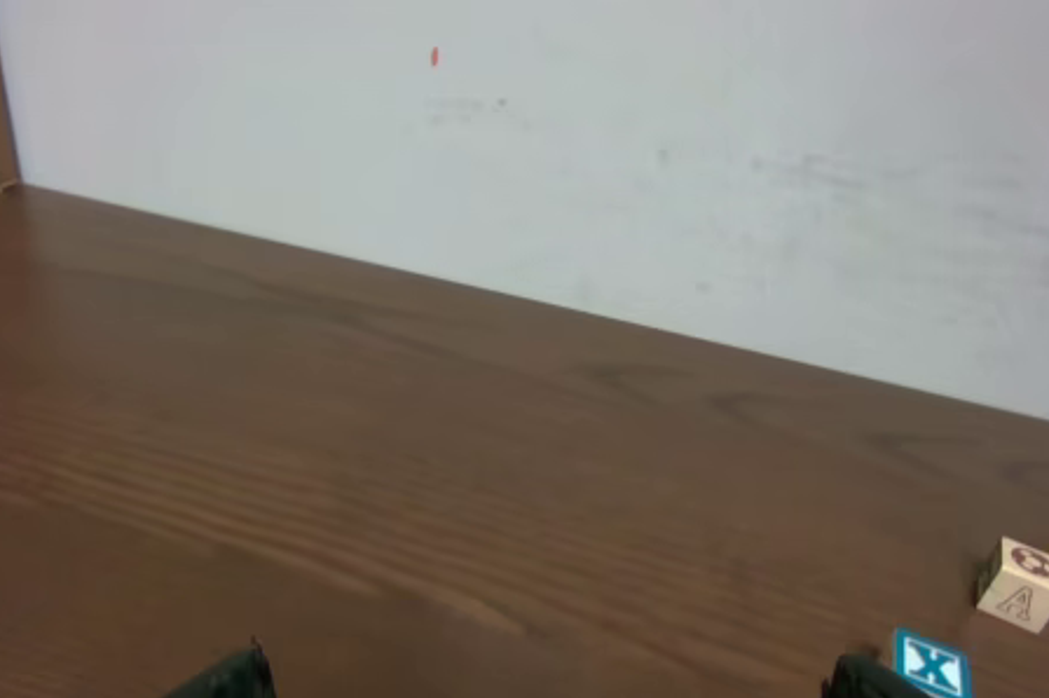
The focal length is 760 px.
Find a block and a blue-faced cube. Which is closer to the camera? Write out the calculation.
Block: at (1022, 584), depth ~ 36.7 cm
Blue-faced cube: at (928, 664), depth ~ 30.2 cm
Compare the depths: 30.2 < 36.7
Closer: blue-faced cube
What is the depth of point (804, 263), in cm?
56.5
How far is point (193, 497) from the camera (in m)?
0.362
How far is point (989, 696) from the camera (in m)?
0.336
